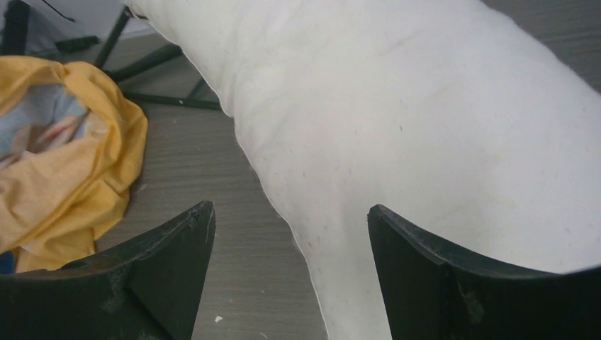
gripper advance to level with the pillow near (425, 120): 8.5 cm
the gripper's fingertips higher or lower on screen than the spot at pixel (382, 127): Lower
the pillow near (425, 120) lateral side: Right
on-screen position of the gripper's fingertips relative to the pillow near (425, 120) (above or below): Below
